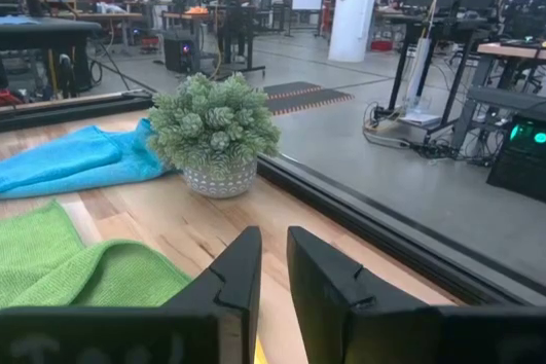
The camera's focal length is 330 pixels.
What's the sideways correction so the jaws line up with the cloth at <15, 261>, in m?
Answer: Left: 0.224 meters.
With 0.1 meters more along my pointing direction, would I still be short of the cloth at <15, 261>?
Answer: Yes.
